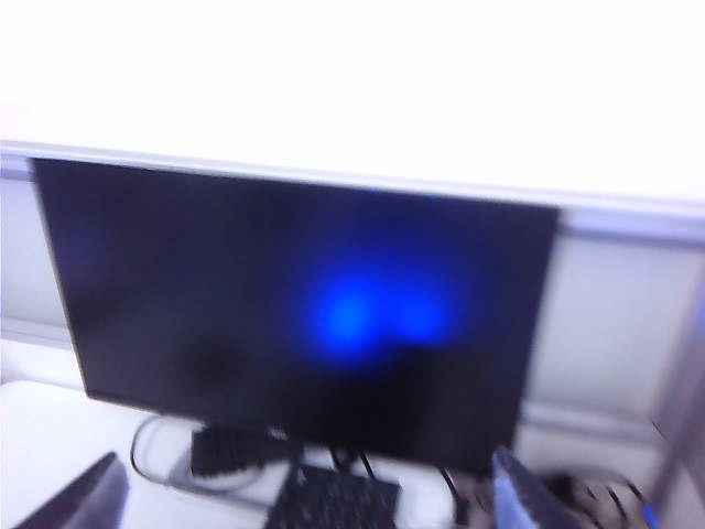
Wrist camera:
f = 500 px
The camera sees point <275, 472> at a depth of 662 mm.
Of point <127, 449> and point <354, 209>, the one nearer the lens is point <354, 209>.
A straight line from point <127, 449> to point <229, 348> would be 266 mm long.
